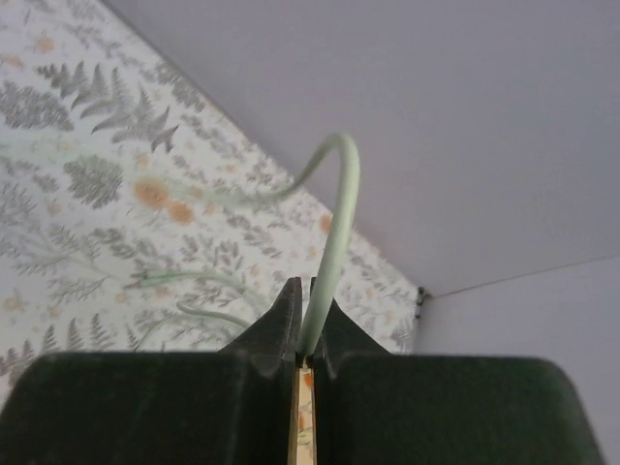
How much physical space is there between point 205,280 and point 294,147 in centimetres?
25.9

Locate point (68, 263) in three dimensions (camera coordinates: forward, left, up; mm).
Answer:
(363, 233, -25)

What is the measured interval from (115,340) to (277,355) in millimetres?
356

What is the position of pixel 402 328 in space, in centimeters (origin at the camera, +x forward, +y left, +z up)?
(68.8, -16.7, -16.7)

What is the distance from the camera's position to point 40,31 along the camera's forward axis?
41.5cm

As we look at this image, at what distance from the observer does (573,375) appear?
523 mm

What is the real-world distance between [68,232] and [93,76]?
19.6 cm

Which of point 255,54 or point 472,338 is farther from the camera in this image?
point 472,338

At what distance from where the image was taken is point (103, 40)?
463mm

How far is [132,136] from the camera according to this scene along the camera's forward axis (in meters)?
0.449

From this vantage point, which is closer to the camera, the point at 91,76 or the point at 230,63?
the point at 91,76

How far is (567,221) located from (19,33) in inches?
29.01

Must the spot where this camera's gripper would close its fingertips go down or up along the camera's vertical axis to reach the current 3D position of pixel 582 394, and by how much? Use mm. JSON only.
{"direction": "down", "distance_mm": 191}

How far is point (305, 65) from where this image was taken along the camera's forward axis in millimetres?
497

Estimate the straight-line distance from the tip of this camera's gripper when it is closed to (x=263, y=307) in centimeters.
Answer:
36.2

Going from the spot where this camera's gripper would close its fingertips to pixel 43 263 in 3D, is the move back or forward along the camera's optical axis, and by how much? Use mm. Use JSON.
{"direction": "forward", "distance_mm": 200}

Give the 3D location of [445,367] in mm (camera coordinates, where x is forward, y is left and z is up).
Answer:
(33, -12, -11)

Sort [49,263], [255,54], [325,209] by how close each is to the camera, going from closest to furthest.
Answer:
[49,263]
[255,54]
[325,209]

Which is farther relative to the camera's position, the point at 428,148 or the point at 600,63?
the point at 428,148

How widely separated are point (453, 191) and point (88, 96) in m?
0.504

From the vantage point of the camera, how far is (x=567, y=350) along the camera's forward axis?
1.798ft

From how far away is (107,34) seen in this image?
0.469 m

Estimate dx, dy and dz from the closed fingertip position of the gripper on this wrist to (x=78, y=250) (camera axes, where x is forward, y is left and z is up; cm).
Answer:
(22.4, 22.7, 0.6)

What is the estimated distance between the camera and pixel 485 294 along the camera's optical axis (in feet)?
2.313

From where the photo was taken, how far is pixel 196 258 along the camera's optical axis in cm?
45.6

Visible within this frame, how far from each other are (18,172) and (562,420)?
17.73 inches

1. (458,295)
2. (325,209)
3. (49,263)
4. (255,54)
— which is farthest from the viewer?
(458,295)
